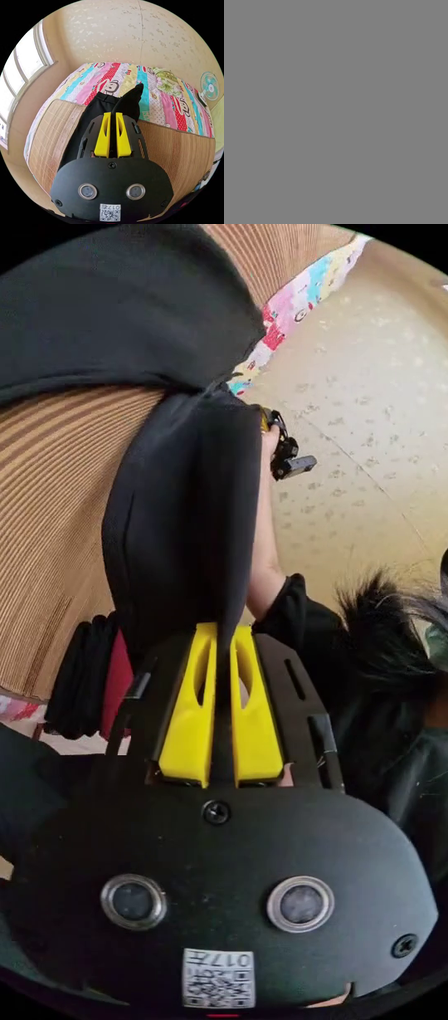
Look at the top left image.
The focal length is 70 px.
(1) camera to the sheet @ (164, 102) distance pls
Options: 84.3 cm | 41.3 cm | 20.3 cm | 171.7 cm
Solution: 41.3 cm
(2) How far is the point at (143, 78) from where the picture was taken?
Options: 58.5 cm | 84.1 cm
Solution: 58.5 cm
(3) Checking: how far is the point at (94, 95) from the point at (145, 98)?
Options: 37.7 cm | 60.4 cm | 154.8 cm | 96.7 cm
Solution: 37.7 cm
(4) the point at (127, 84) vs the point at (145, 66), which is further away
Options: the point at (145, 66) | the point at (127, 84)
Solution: the point at (145, 66)
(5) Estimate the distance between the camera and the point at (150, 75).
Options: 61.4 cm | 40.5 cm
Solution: 61.4 cm
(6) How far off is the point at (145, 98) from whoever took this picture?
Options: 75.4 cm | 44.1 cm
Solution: 44.1 cm
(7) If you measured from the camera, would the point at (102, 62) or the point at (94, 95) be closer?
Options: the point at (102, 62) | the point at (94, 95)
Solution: the point at (94, 95)
